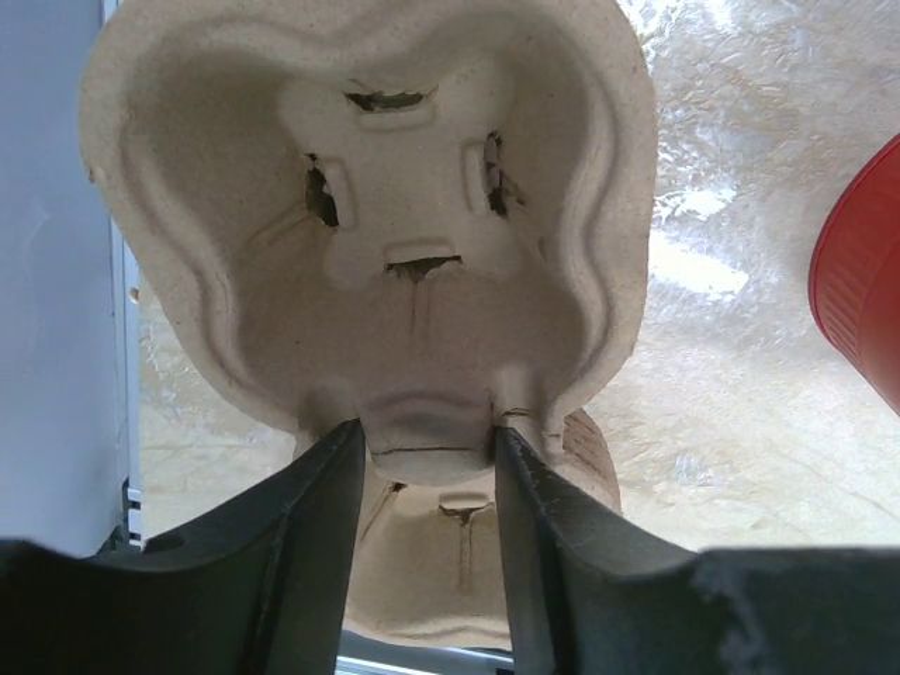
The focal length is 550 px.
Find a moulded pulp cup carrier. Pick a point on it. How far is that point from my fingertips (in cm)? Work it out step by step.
Where the fingertips would meet: at (428, 432), depth ~ 14.8 cm
Moulded pulp cup carrier: at (423, 211), depth ~ 14.7 cm
Ahead = object depth - fingertip depth = 14.7 - 14.8 = -0.1 cm
Right of the fingertips ~ -0.1 cm
Down from the fingertips ~ -5.9 cm
Total distance = sqrt(ahead**2 + right**2 + down**2) = sqrt((-0.1)**2 + (-0.1)**2 + (-5.9)**2) = 5.9 cm
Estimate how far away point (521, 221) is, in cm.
14.0
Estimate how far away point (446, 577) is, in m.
0.175
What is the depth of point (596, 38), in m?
0.089
